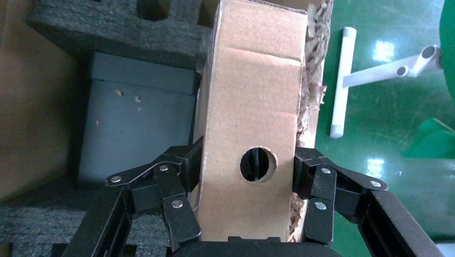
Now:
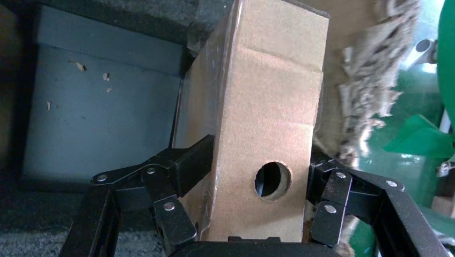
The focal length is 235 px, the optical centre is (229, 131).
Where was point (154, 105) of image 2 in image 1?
[174, 119]
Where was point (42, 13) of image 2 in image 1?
[94, 56]
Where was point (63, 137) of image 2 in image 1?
[107, 146]
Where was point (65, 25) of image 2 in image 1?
[109, 64]
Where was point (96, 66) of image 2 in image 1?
[130, 92]
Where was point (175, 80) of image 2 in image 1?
[190, 98]
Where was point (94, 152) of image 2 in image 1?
[129, 158]
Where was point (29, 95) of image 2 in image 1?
[84, 115]
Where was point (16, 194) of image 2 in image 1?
[74, 190]
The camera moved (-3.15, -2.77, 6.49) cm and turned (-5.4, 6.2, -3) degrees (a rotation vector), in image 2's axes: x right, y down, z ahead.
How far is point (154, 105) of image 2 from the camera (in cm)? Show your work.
Match in image 1: (174, 119)
Lens distortion: small
Without the rotation = (174, 119) rotated by (5.4, -6.2, 3) degrees = (147, 92)
Shift in y = 92 - 105 = -13 px
Pixels from centre = 92 - 131 = -39 px
Depth = (focal length · move down - pixels from centre · move ahead) / shift = (235 · (-2.77) - (-39) · 6.49) / (-13) = (-650.95 - (-253.11)) / (-13) = -397.84 / (-13) = 30.6 cm
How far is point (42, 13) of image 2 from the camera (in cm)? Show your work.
Match in image 1: (94, 56)
Lens distortion: small
Without the rotation = (94, 56) rotated by (5.4, -6.2, 3) degrees = (57, 15)
Shift in x = 57 - 42 = 15 px
Pixels from centre = 57 - 229 = -172 px
Depth = (focal length · move right - pixels from centre · move ahead) / shift = (235 · (-3.15) - (-172) · 6.49) / 15 = (-740.25 - (-1116.28)) / 15 = 376.03 / 15 = 25.1 cm
